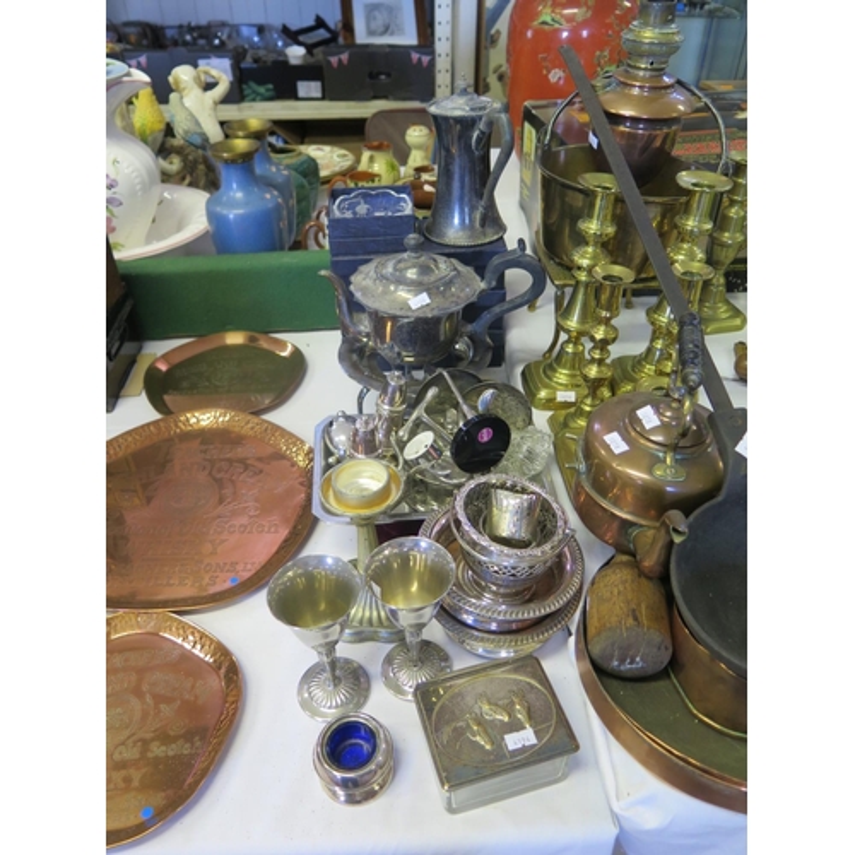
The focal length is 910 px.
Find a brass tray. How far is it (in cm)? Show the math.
Location: (163, 717)
Edge pixels: (142, 835), (178, 618)
Apparent size = √((178 − 142)² + (835 − 618)²) = 220 px
Real size ≈ 21.1 cm
Depth = focal length × real size ÷ apparent size = 910 × 21.1 ÷ 220 = 87.3 cm
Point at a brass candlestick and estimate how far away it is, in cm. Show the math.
Location: (577, 308)
Edge pixels: (548, 409), (609, 173)
Apparent size = √((609 − 548)² + (409 − 173)²) = 244 px
Real size ≈ 29.6 cm
Depth = focal length × real size ÷ apparent size = 910 × 29.6 ÷ 244 = 110.4 cm
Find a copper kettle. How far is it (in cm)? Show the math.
Location: (647, 457)
Edge pixels: (601, 539), (698, 329)
Apparent size = √((698 − 601)² + (539 − 329)²) = 231 px
Real size ≈ 22.7 cm
Depth = focal length × real size ÷ apparent size = 910 × 22.7 ÷ 231 = 89.4 cm
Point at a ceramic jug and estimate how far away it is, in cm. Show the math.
Location: (127, 166)
Edge pixels: (120, 62), (132, 248)
Apparent size = √((132 − 120)² + (248 − 62)²) = 186 px
Real size ≈ 27.9 cm
Depth = focal length × real size ÷ apparent size = 910 × 27.9 ÷ 186 = 136.5 cm
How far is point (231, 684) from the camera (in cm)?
88.2
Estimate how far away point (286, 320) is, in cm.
137.1
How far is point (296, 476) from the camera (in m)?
1.11
